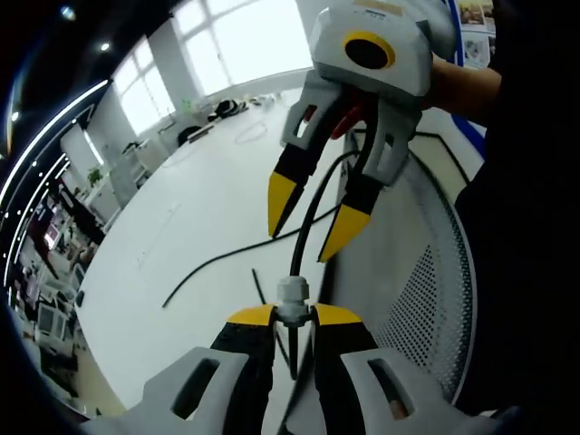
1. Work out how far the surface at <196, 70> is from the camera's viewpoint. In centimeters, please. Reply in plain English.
The depth of the surface at <196, 70> is 178 cm.
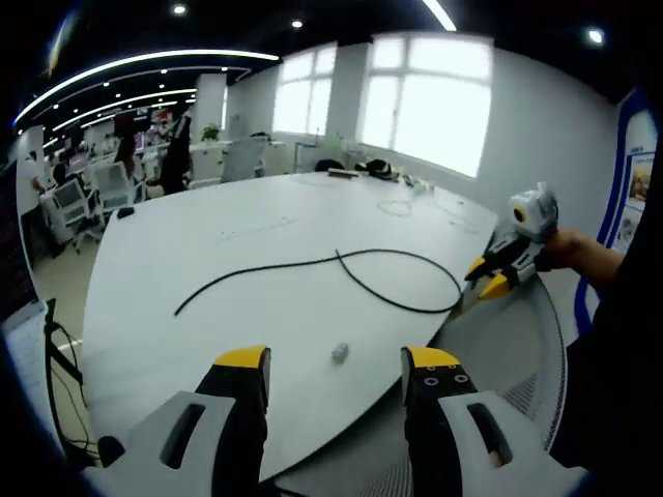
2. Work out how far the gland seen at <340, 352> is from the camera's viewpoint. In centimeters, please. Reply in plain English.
The depth of the gland seen at <340, 352> is 34 cm.
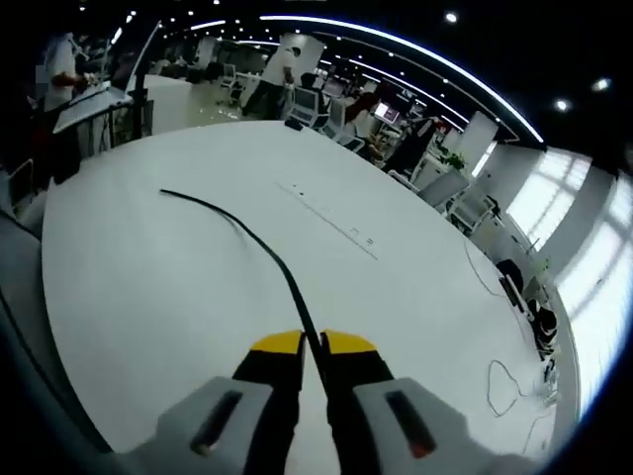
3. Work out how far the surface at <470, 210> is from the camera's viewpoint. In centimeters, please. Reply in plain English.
The depth of the surface at <470, 210> is 213 cm.
